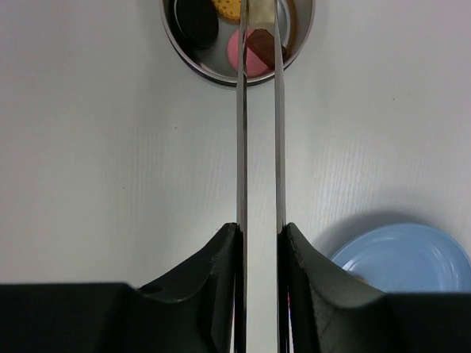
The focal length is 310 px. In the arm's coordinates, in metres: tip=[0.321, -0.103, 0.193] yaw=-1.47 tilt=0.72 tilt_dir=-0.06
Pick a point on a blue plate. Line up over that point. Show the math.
Blue plate: at (404, 258)
Where the gripper would land: (238, 182)
Error right in the image ≈ 0.191 m
Error up in the image ≈ -0.094 m
Image right, in the arm's axes = (cos(yaw), sin(yaw)) = (cos(-1.47), sin(-1.47)) = (0.101, -0.995)
Image up, in the arm's axes = (-sin(yaw), cos(yaw)) = (0.995, 0.101)
Move = error right × image right + error up × image up = 0.191 × (0.101, -0.995) + (-0.094) × (0.995, 0.101) = (-0.074, -0.200) m
Target = tip + move = (0.321, -0.103) + (-0.074, -0.200) = (0.247, -0.303) m
Length of the move = √((-0.074)² + (-0.200)²) = 0.213 m
Lined up before the move (within 0.02 m)? 0.213 ≥ 0.02, so no
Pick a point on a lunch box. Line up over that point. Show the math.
Lunch box: at (178, 44)
Where the gripper would land: (238, 182)
Error right in the image ≈ -0.050 m
Error up in the image ≈ 0.122 m
Image right, in the arm's axes = (cos(yaw), sin(yaw)) = (cos(-1.47), sin(-1.47)) = (0.101, -0.995)
Image up, in the arm's axes = (-sin(yaw), cos(yaw)) = (0.995, 0.101)
Move = error right × image right + error up × image up = -0.050 × (0.101, -0.995) + 0.122 × (0.995, 0.101) = (0.116, 0.062) m
Target = tip + move = (0.321, -0.103) + (0.116, 0.062) = (0.437, -0.041) m
Length of the move = √(0.116² + 0.062²) = 0.132 m
Lined up before the move (within 0.02 m)? 0.132 ≥ 0.02, so no
